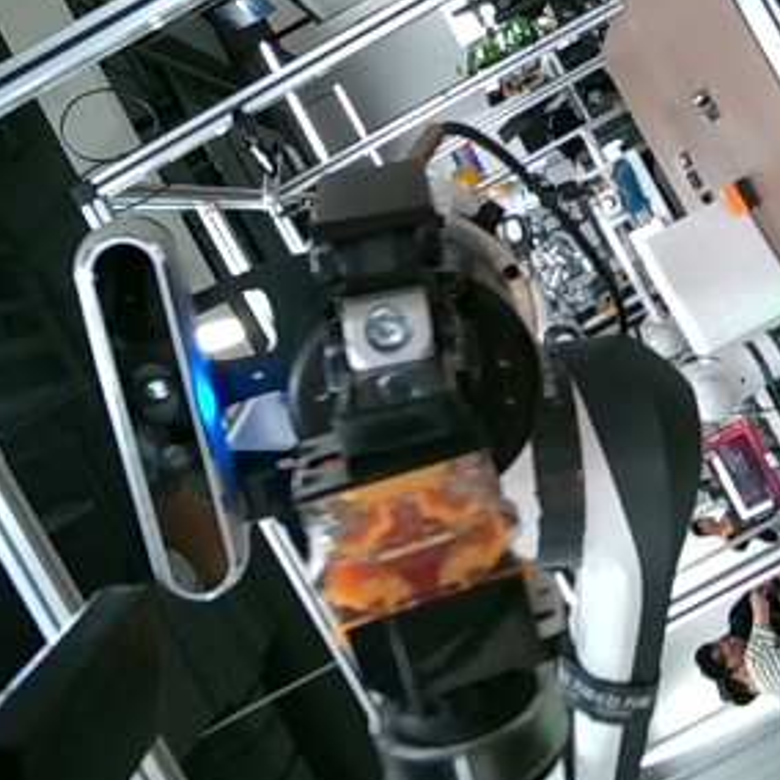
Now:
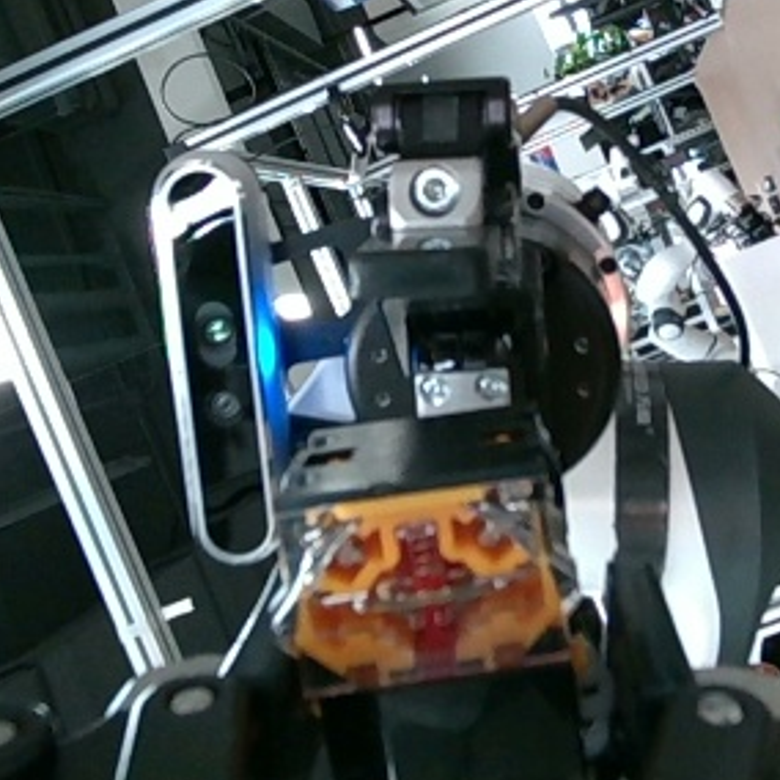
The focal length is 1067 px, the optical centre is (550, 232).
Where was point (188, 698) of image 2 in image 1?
on the gripper
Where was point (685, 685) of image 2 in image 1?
on the gripper
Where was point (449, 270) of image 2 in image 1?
moved
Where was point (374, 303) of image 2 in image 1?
moved
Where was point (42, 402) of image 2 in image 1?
out of view
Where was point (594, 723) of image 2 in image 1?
moved
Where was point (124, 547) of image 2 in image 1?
[69, 597]
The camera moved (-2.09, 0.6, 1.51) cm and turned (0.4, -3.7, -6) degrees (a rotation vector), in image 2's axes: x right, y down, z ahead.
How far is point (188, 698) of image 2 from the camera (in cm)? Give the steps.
In image 1: it moves with the camera, so can't triangulate
Depth ≈ 11.6 cm
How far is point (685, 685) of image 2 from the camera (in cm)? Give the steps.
In image 1: it moves with the camera, so can't triangulate
Depth ≈ 12.0 cm
